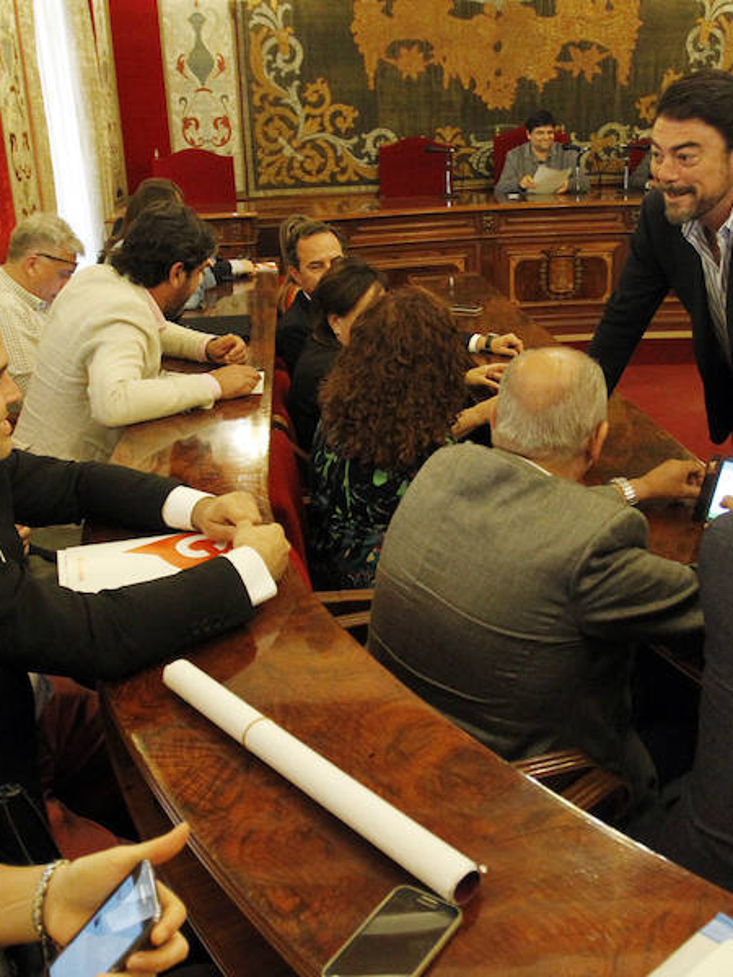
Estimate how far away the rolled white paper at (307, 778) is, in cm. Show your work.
Edges: (164, 669), (474, 891)
True size ≈ 40.5 cm
Size in pixels = √((474 - 164)² + (891 - 669)²) = 381 px
Focal length ≈ 990 px
Depth = focal length · true size / size in pixels = 990 · 40.5 / 381 = 105.2 cm
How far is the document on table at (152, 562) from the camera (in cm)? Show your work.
Edges: (56, 573), (227, 551)
True size ≈ 29.1 cm
Size in pixels = √((227 - 56)² + (573 - 551)²) = 172 px
Depth = focal length · true size / size in pixels = 990 · 29.1 / 172 = 167.5 cm
